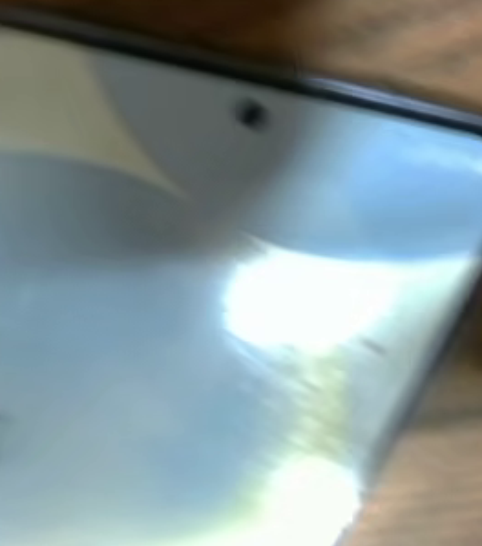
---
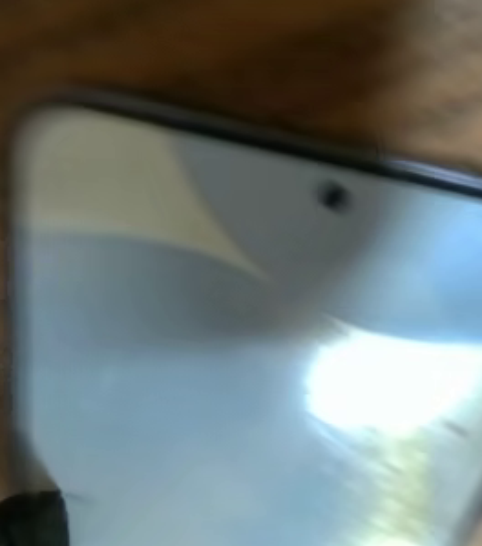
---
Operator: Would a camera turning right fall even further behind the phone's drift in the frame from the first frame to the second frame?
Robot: no
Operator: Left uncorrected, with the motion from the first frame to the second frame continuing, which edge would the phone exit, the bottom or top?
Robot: bottom
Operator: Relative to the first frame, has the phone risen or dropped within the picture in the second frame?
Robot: dropped
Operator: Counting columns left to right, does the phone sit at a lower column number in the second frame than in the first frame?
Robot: no
